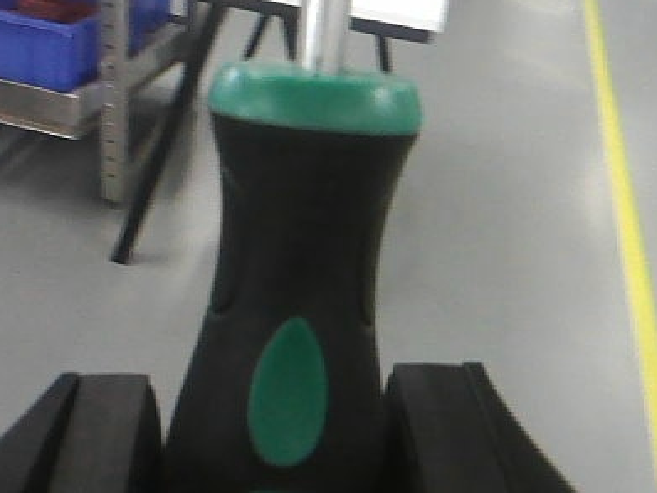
- depth of the surface at [494, 59] relative to the surface at [508, 317], how much more
Reply in plain English.
- Depth difference is 1.34 m.
- Depth to the surface at [46, 339], please. Reply in plain English.
- About 1.64 m from the camera.
- depth of the surface at [88, 426]
Reply in plain English.
- Somewhere near 0.10 m.
- Of the surface at [306, 42] and the surface at [131, 342], which sits deeper in the scene? Reply in plain English.
- It would be the surface at [131, 342].
- The surface at [46, 339] to the surface at [306, 42], how far? Reply in plain English.
- ~1.57 m
- How far from the camera would you say the surface at [135, 350] is? Reply in plain English.
- It's about 1.65 m away.
- Any idea how far the surface at [508, 317] is from the surface at [494, 59]? Reply in plain English.
- 1.63 m
